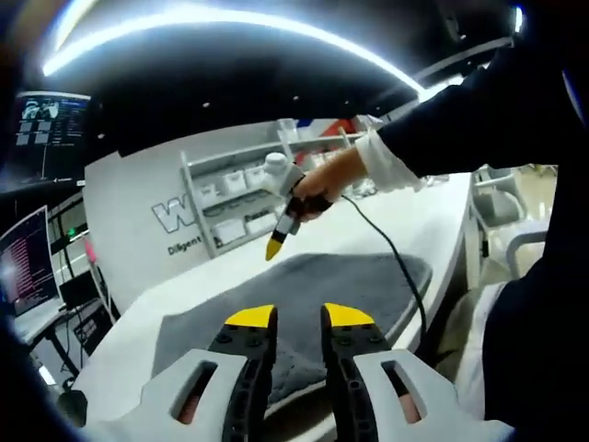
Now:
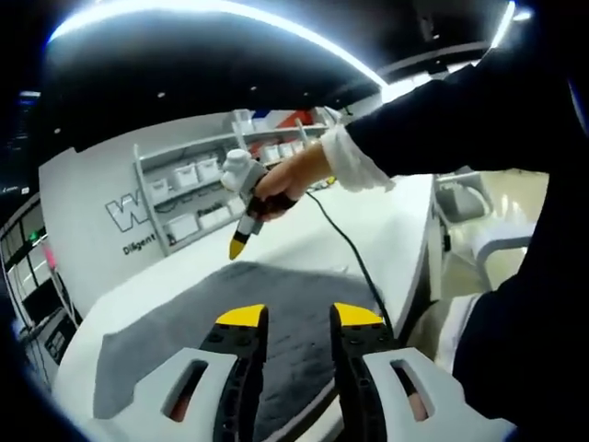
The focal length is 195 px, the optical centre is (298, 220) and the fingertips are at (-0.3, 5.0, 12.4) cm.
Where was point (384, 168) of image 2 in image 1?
[413, 169]
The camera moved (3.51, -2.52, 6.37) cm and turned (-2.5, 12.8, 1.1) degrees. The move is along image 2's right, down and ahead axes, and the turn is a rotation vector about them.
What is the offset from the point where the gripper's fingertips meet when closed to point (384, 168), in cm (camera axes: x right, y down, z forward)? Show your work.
In image 1: (413, 169)
Lens distortion: too large to triangulate
Depth ≈ 24.8 cm
Right of the camera ≈ 12.0 cm
Down from the camera ≈ -7.2 cm
Offset = (right, down, depth) - fingertips = (12.0, -7.2, 24.8) - (-0.3, 5.0, 12.4) = (12.3, -12.2, 12.4) cm
Is that point where the fingertips would close? no
